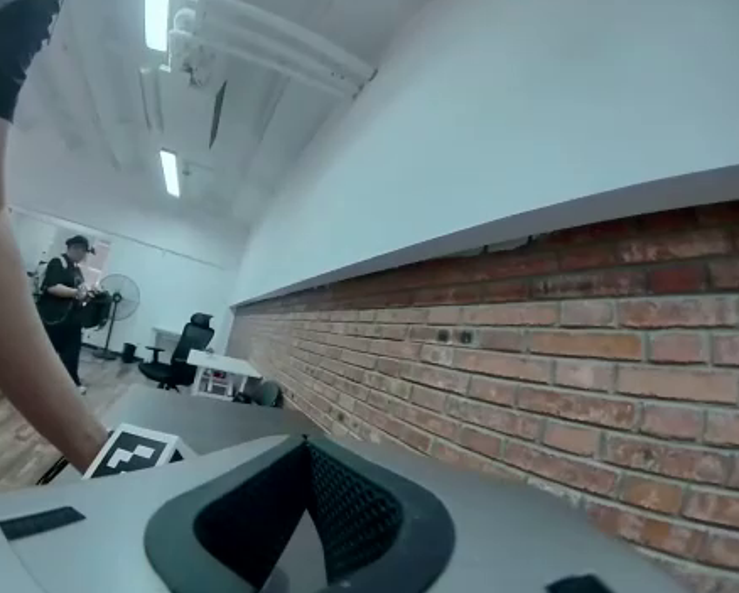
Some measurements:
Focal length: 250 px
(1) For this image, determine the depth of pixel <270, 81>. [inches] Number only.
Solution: 64.5
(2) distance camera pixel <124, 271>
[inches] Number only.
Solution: 113.8
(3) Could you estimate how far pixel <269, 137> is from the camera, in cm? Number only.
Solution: 221.5
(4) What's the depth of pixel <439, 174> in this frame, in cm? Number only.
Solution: 68.7
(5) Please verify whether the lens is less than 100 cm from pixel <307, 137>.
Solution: No
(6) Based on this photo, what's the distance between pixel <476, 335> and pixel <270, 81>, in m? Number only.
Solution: 2.354
